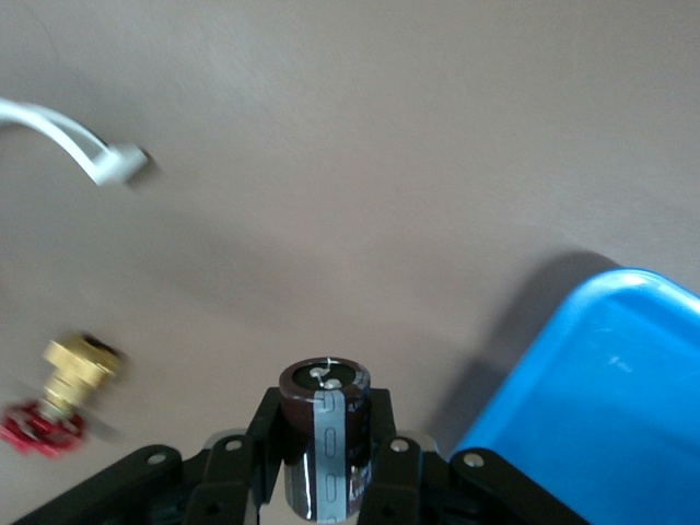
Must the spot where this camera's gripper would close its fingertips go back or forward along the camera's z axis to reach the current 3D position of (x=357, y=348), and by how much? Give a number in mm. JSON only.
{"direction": "forward", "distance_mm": 118}

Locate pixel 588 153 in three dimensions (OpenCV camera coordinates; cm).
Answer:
(13.8, -6.6, 24.6)

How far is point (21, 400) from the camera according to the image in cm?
31.4

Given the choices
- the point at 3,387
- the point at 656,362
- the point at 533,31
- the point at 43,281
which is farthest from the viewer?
the point at 3,387

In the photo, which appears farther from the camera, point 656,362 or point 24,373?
point 24,373

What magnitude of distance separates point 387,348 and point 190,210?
15.6 centimetres

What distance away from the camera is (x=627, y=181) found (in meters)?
0.247

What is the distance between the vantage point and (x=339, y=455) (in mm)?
130

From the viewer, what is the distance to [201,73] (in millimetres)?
255

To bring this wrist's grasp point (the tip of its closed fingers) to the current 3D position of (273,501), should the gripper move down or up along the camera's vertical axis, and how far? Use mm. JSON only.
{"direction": "down", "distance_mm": 113}

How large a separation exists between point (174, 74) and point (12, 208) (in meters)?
0.146

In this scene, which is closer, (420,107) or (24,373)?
(420,107)

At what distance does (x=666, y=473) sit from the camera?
28.0cm

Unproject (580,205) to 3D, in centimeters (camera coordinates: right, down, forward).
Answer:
(13.6, -3.7, 25.2)

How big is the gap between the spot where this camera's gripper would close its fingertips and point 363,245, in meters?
0.130

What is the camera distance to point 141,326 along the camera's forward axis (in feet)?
0.960

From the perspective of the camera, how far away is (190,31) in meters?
0.250

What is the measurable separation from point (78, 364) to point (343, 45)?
0.861 feet

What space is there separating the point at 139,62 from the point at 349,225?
162 millimetres

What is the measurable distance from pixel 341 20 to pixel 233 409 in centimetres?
26.2

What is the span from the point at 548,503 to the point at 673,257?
0.748 ft

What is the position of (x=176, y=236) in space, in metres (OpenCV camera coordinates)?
(-0.116, -0.020, 0.277)

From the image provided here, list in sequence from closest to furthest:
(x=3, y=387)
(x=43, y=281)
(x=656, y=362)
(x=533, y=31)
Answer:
(x=533, y=31) → (x=656, y=362) → (x=43, y=281) → (x=3, y=387)

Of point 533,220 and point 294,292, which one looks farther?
point 294,292

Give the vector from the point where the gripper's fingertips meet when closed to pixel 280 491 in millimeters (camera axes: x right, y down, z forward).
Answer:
(-44, 103, 147)

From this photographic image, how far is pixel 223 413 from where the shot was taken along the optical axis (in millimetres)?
301

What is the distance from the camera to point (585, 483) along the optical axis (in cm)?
28.7
